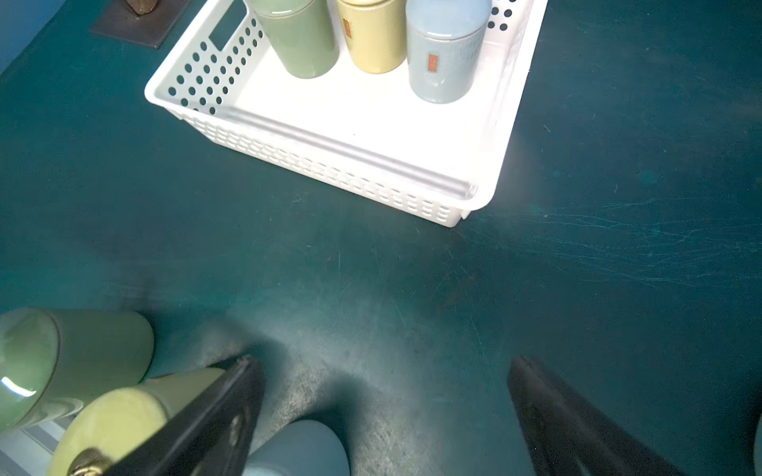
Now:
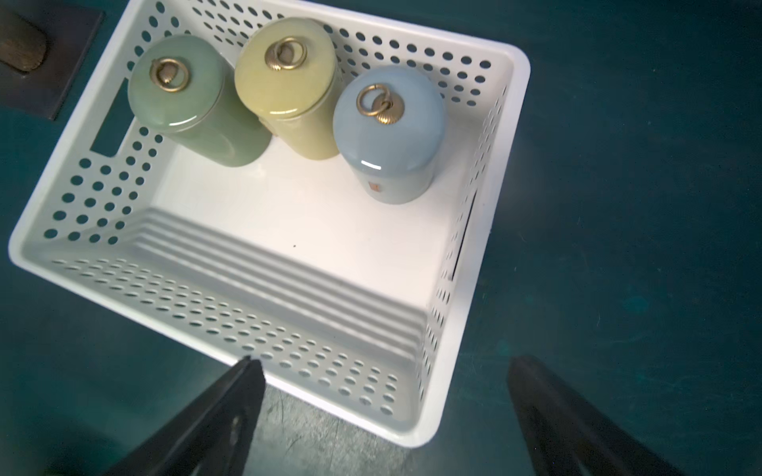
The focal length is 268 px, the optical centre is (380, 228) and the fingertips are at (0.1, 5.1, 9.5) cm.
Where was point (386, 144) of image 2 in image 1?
[448, 10]
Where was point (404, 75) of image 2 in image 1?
out of view
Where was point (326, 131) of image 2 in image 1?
[391, 34]
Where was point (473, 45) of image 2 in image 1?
out of view
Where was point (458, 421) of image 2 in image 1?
[497, 267]
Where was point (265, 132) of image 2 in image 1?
[334, 51]
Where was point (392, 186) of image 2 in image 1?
[448, 56]
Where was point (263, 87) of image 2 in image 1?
out of view
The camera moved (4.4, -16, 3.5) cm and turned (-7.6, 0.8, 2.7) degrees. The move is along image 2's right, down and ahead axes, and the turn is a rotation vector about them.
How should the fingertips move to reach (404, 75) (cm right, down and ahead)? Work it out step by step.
Match in image 1: out of view, so can't triangulate
Depth by eye ≈ 18.0 cm
Right of the camera ≈ 1.6 cm
Down from the camera ≈ -9.6 cm
Offset = (right, down, depth) − fingertips = (1.6, -9.6, 18.0) − (0.1, 5.1, 9.5) = (1.5, -14.7, 8.5) cm
Would closing now pinch that exact spot? no
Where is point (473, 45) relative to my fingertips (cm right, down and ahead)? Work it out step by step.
Match in image 1: out of view, so can't triangulate
Depth by eye ≈ 19.2 cm
Right of the camera ≈ 6.7 cm
Down from the camera ≈ -12.3 cm
Offset = (right, down, depth) − fingertips = (6.7, -12.3, 19.2) − (0.1, 5.1, 9.5) = (6.6, -17.4, 9.7) cm
Would closing now pinch that exact spot? no
